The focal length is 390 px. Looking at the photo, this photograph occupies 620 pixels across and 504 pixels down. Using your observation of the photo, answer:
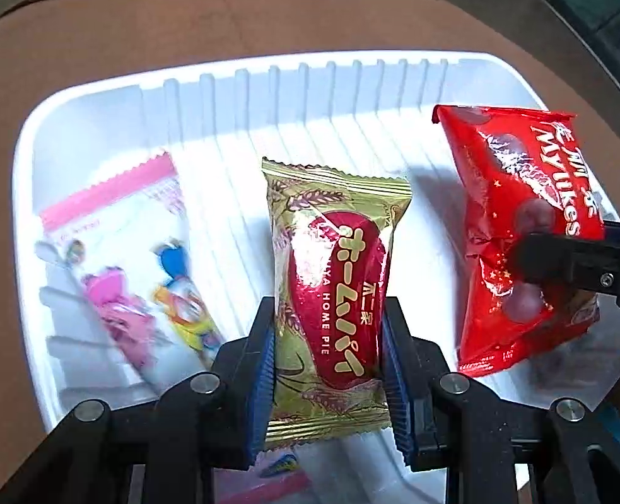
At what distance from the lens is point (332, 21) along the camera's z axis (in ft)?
0.907

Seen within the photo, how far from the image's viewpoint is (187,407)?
0.073 metres

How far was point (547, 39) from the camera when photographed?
1610mm

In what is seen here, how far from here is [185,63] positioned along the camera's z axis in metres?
0.222

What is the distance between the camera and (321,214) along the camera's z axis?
11.6 cm

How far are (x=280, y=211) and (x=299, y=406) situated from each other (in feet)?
0.199

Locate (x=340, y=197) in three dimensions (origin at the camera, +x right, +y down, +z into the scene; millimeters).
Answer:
(10, -17, 121)

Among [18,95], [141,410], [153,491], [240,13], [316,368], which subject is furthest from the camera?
[240,13]

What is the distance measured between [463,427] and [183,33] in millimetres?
277

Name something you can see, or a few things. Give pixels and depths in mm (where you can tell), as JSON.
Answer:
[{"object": "gold-and-red pie packet", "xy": [335, 286], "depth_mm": 114}, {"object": "pink cartoon packet", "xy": [133, 261]}, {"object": "white tray", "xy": [278, 84], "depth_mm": 205}]

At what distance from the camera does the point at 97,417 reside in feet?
0.226

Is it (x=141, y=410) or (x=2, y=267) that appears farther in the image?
(x=2, y=267)

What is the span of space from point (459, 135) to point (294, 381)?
5.52 inches

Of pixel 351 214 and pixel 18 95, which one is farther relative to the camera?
pixel 18 95

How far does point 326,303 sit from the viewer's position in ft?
0.371

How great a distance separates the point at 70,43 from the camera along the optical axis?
0.207 meters

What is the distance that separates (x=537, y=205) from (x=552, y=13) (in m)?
2.735

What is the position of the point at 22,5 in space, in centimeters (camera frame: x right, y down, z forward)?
(-24.5, -19.3, 20.7)
